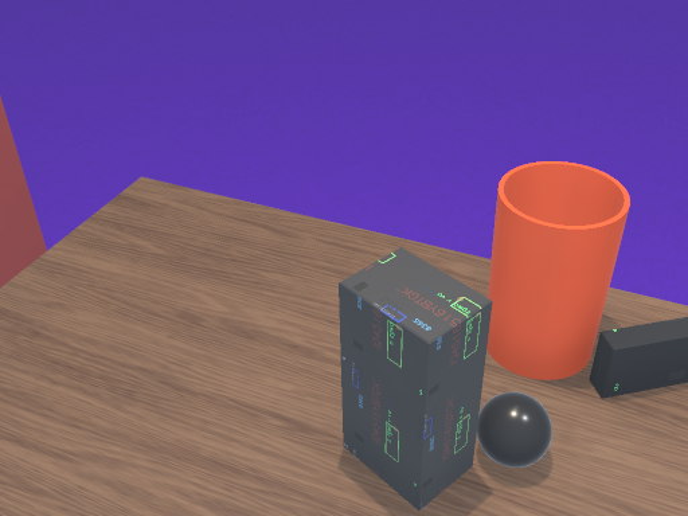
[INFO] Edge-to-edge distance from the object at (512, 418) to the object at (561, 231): 4.4 cm
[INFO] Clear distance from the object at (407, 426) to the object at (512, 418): 0.4 cm
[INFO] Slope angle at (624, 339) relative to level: 1 degree
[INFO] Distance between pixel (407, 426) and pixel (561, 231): 14.0 cm
